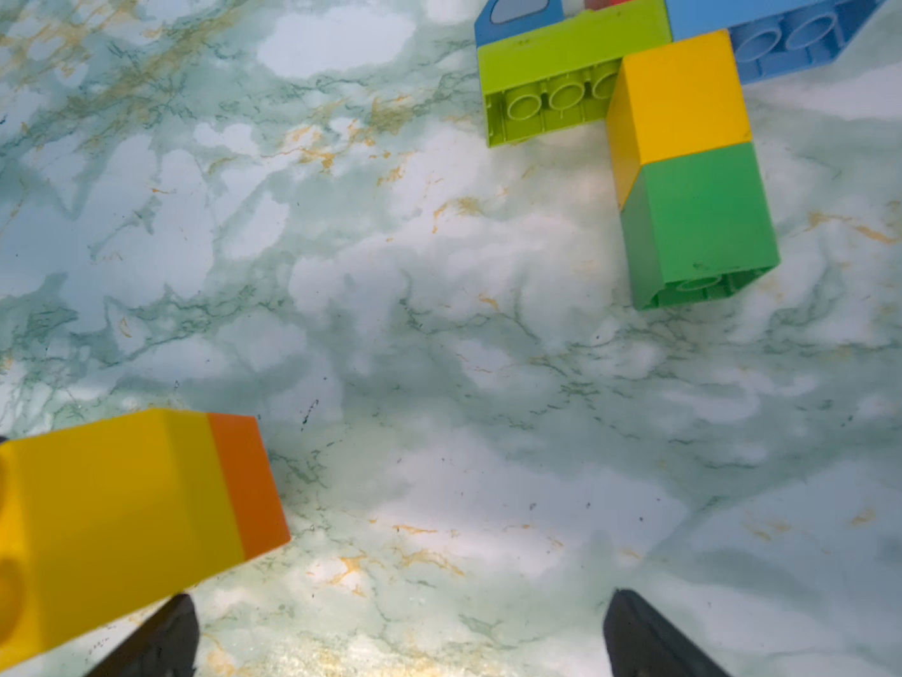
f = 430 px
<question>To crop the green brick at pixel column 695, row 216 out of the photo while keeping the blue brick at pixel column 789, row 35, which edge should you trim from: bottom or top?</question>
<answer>Bottom</answer>
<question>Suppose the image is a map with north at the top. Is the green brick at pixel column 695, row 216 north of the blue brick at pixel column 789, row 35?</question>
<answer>No</answer>
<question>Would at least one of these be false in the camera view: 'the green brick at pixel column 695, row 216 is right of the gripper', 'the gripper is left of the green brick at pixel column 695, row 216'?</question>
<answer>No</answer>
